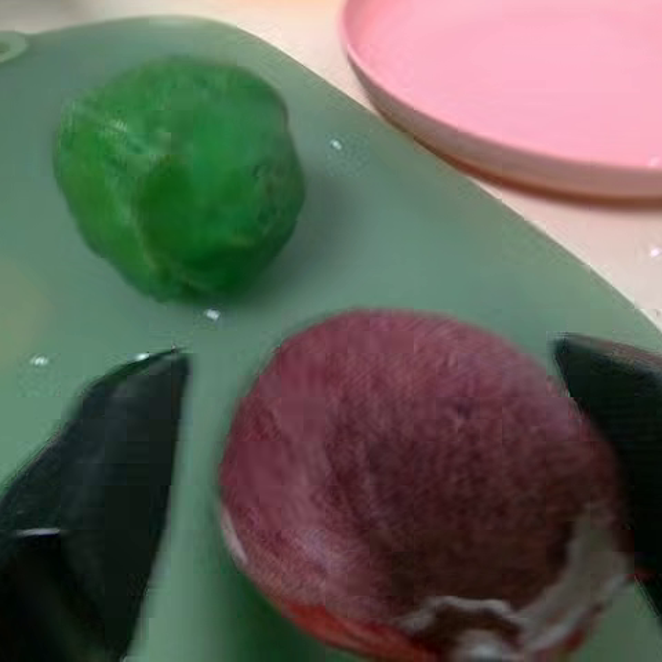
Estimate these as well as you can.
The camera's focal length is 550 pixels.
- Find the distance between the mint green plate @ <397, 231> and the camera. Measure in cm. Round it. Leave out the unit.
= 17
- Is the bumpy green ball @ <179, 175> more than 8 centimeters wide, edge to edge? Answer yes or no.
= no
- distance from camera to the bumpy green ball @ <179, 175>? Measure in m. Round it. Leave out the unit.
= 0.11
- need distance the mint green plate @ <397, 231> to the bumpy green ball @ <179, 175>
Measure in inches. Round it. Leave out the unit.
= 3
